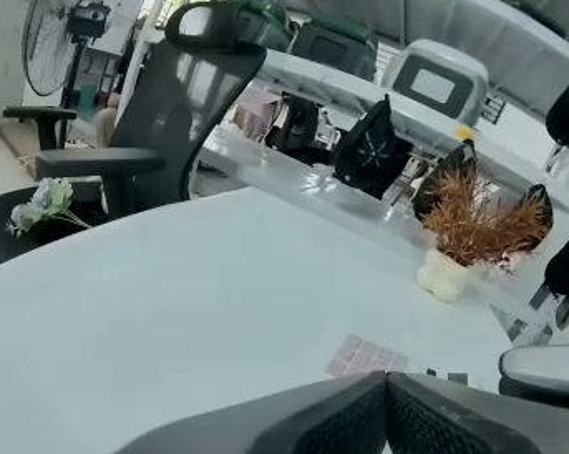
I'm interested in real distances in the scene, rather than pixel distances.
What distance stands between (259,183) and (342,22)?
2.062 ft

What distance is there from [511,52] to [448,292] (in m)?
0.919

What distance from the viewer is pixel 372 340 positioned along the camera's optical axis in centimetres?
25.5

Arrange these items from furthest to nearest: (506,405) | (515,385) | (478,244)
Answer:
(478,244), (515,385), (506,405)

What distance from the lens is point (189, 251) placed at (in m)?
0.333

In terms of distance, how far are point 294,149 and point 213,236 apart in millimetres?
1368

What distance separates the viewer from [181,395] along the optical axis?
0.165 m

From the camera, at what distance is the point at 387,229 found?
772 mm

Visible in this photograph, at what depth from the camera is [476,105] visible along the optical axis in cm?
58.3

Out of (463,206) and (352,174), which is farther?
(352,174)

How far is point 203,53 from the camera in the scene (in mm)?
744

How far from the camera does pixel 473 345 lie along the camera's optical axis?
270 mm

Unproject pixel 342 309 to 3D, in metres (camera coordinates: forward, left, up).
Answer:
(0.300, -0.069, -0.103)

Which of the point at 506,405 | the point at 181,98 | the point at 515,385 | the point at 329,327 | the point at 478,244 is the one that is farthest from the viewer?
the point at 181,98

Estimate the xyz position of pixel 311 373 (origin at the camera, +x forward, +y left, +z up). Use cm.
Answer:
(20.0, -1.6, -12.8)

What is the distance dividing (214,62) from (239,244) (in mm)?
628

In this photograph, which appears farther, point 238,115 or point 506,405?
point 238,115

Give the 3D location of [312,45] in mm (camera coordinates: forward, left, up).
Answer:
(795, -54, 629)

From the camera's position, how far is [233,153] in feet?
3.285

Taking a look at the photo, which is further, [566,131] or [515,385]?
[566,131]

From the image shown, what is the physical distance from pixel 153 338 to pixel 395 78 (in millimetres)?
844

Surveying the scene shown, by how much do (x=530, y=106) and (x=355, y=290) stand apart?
1339 mm

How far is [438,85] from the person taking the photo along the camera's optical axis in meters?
0.608
